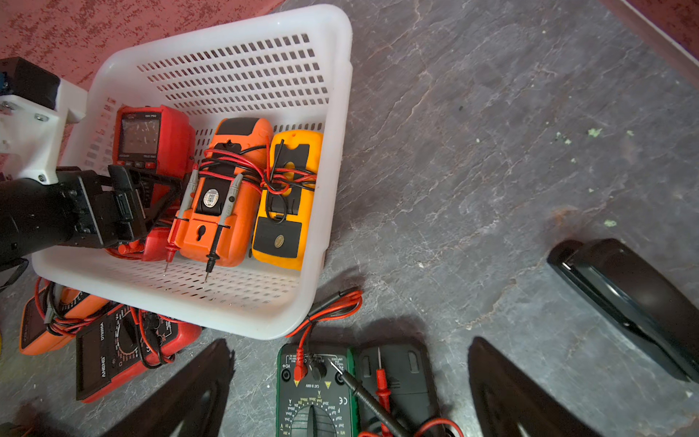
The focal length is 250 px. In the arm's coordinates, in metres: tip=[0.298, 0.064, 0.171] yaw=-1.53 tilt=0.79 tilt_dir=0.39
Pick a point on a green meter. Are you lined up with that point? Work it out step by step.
Green meter: at (313, 381)
Going straight down, the gripper lands at: (399, 314)
Offset right in the picture ≈ -0.081 m
Offset up in the picture ≈ -0.057 m
Picture right, in the arm's axes = (cos(yaw), sin(yaw)) = (cos(-1.53), sin(-1.53)) = (0.041, -0.999)
Picture up, in the arm's axes = (-sin(yaw), cos(yaw)) = (0.999, 0.041)
Move = offset right × picture right + offset up × picture up = -0.081 × (0.041, -0.999) + (-0.057) × (0.999, 0.041) = (-0.060, 0.079) m
Goal = tip + move = (0.298, 0.064) + (-0.060, 0.079) = (0.238, 0.143) m
Length of the move = √((-0.060)² + 0.079²) = 0.099 m
Lined up (within 0.02 m)? 0.099 ≥ 0.02, so no
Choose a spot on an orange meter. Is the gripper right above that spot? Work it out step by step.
Orange meter: at (230, 227)
Going straight down, the gripper lands at: (399, 314)
Offset right in the picture ≈ -0.161 m
Offset up in the picture ≈ 0.080 m
Picture right, in the arm's axes = (cos(yaw), sin(yaw)) = (cos(-1.53), sin(-1.53)) = (0.041, -0.999)
Picture up, in the arm's axes = (-sin(yaw), cos(yaw)) = (0.999, 0.041)
Move = offset right × picture right + offset up × picture up = -0.161 × (0.041, -0.999) + 0.080 × (0.999, 0.041) = (0.073, 0.164) m
Goal = tip + move = (0.298, 0.064) + (0.073, 0.164) = (0.371, 0.228) m
Length of the move = √(0.073² + 0.164²) = 0.180 m
Lined up (within 0.02 m)? 0.180 ≥ 0.02, so no
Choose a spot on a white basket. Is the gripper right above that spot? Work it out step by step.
White basket: at (340, 114)
Going straight down, the gripper lands at: (399, 314)
Offset right in the picture ≈ -0.022 m
Offset up in the picture ≈ 0.141 m
Picture right, in the arm's axes = (cos(yaw), sin(yaw)) = (cos(-1.53), sin(-1.53)) = (0.041, -0.999)
Picture up, in the arm's axes = (-sin(yaw), cos(yaw)) = (0.999, 0.041)
Move = offset right × picture right + offset up × picture up = -0.022 × (0.041, -0.999) + 0.141 × (0.999, 0.041) = (0.140, 0.028) m
Goal = tip + move = (0.298, 0.064) + (0.140, 0.028) = (0.438, 0.092) m
Length of the move = √(0.140² + 0.028²) = 0.143 m
Lined up (within 0.02 m)? 0.143 ≥ 0.02, so no
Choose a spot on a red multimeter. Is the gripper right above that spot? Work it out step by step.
Red multimeter: at (151, 132)
Going straight down, the gripper lands at: (399, 314)
Offset right in the picture ≈ -0.264 m
Offset up in the picture ≈ 0.185 m
Picture right, in the arm's axes = (cos(yaw), sin(yaw)) = (cos(-1.53), sin(-1.53)) = (0.041, -0.999)
Picture up, in the arm's axes = (-sin(yaw), cos(yaw)) = (0.999, 0.041)
Move = offset right × picture right + offset up × picture up = -0.264 × (0.041, -0.999) + 0.185 × (0.999, 0.041) = (0.174, 0.271) m
Goal = tip + move = (0.298, 0.064) + (0.174, 0.271) = (0.472, 0.335) m
Length of the move = √(0.174² + 0.271²) = 0.322 m
Lined up (within 0.02 m)? 0.322 ≥ 0.02, so no
